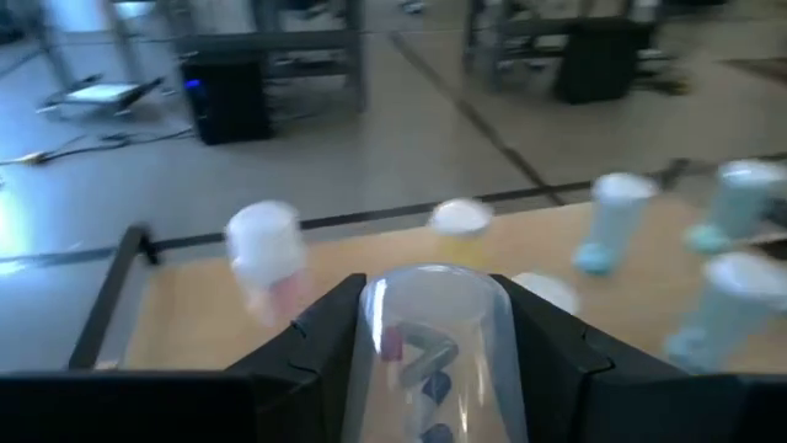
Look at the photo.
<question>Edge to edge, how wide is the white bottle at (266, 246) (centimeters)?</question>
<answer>~3.6 centimeters</answer>
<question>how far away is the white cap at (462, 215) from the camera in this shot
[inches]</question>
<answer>~7.9 inches</answer>
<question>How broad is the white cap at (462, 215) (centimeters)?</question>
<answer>~3.1 centimeters</answer>
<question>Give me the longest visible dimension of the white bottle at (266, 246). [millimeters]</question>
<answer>~62 millimeters</answer>
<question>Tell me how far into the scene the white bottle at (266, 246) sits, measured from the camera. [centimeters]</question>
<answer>~18.7 centimeters</answer>
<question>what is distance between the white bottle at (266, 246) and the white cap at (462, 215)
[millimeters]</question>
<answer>~97 millimeters</answer>
